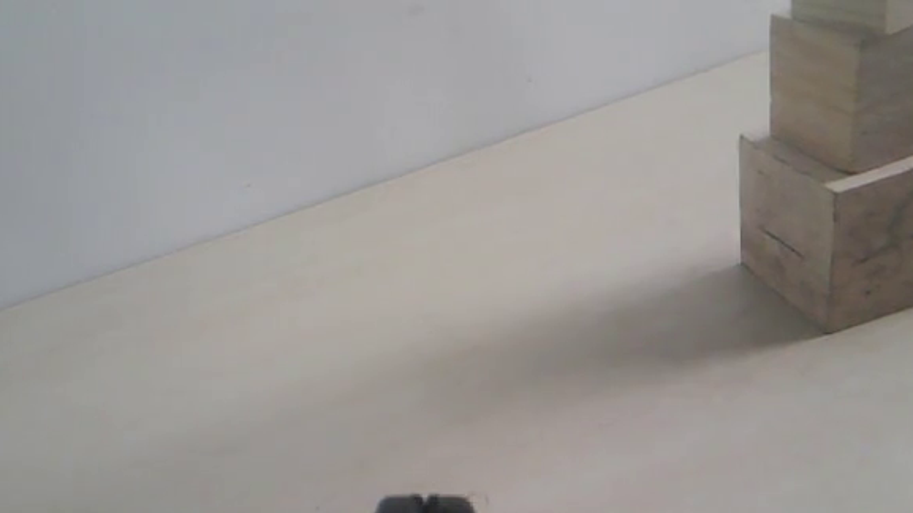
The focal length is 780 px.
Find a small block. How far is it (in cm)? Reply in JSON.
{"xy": [850, 91], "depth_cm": 32.9}
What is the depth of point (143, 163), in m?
0.615
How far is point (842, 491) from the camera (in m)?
0.311
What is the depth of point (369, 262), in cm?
56.2
